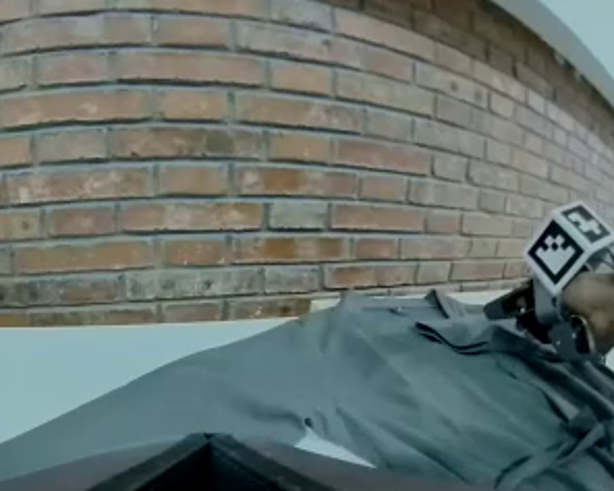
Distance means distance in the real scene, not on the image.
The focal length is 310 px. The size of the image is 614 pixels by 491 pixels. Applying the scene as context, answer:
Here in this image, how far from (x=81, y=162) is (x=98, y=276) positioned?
7.33 inches

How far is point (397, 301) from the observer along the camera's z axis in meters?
0.608

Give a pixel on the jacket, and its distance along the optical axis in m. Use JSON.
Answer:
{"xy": [444, 382], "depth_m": 0.350}

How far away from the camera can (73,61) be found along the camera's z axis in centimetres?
34.7

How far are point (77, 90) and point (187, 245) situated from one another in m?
0.300

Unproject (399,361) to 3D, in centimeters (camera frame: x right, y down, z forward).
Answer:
(11.7, 13.7, 37.9)

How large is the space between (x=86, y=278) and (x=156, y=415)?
11.63 inches

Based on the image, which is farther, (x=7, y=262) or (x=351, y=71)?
(x=351, y=71)

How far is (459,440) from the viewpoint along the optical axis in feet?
0.858

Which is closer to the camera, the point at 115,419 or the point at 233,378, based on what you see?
the point at 115,419

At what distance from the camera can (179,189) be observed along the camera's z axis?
0.460 m

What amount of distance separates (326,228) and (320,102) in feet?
0.731

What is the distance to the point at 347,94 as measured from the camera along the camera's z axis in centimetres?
56.1

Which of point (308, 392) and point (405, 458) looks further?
point (308, 392)

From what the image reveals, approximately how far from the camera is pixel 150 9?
0.384 metres

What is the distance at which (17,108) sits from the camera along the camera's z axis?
31.8cm

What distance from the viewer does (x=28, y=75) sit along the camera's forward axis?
317 mm

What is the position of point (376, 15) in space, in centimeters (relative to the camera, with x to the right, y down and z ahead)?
(15.4, -43.1, 55.7)
